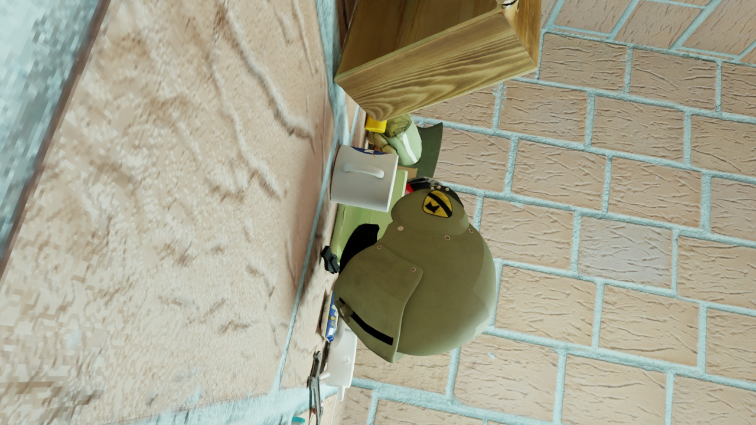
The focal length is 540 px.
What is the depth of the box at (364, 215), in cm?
95.4
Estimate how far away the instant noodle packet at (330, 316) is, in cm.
104.9
